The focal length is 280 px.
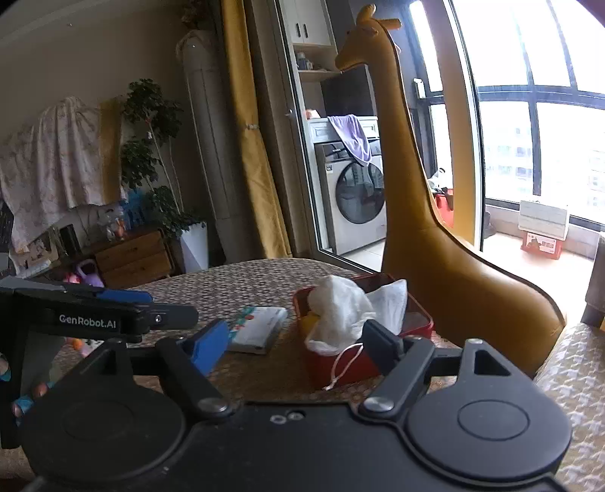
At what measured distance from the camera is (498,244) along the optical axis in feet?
5.87

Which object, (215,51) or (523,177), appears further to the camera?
(523,177)

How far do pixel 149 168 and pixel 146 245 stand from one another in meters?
0.53

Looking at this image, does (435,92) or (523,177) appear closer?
(523,177)

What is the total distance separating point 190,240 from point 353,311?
1657 millimetres

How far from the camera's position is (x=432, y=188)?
234.8 centimetres

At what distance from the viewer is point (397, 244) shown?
83.3 centimetres

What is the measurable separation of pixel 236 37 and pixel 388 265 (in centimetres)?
157.8

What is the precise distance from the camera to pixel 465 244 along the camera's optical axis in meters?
0.69

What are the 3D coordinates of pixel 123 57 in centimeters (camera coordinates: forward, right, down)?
(141.0, -133.7, -153.3)

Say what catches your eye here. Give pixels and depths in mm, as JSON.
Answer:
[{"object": "red box", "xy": [342, 363], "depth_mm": 334}]

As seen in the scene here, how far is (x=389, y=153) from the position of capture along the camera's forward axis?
2.483ft

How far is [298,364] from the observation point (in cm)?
40.6

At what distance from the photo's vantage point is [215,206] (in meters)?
1.86

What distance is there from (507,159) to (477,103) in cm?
154.7

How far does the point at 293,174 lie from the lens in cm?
170.2

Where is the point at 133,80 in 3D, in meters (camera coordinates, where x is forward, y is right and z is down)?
(1.510, -1.232, -1.324)

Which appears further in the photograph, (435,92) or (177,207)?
(435,92)
